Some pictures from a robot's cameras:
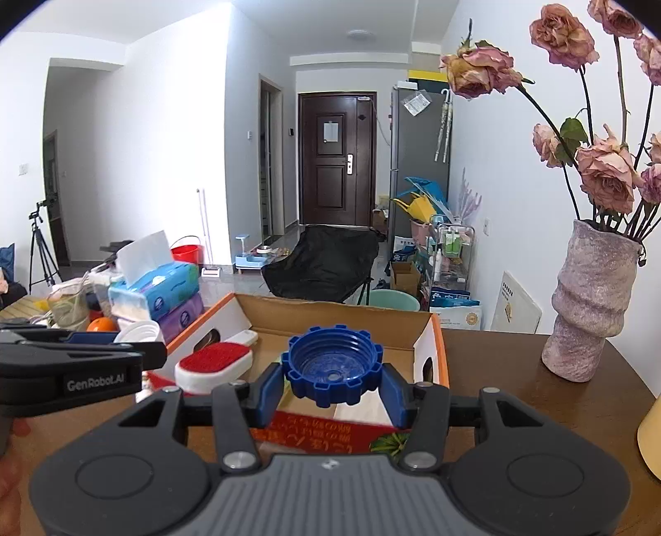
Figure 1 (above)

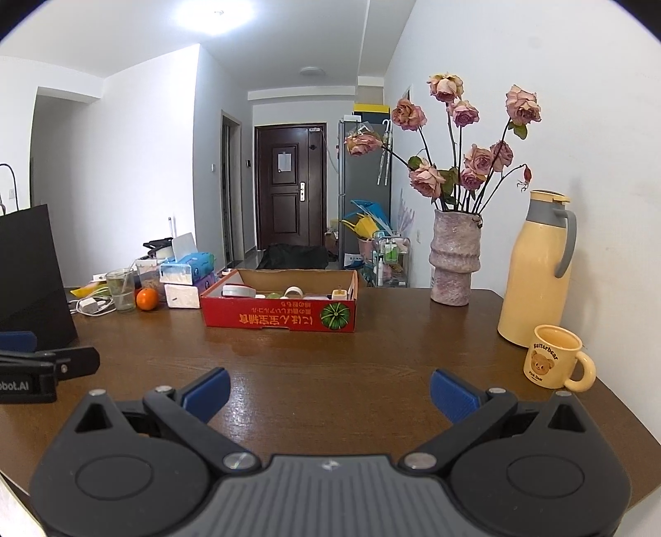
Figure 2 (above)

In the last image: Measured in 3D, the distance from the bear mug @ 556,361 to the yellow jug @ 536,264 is 0.20 m.
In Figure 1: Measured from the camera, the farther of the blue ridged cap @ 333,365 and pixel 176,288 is pixel 176,288.
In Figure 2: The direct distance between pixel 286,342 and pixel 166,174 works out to 2.94 m.
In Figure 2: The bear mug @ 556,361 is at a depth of 0.39 m.
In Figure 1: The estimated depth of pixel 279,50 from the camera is 3.10 m.
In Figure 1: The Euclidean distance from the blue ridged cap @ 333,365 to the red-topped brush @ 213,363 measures 0.20 m.
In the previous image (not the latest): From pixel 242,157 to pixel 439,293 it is 2.30 m.
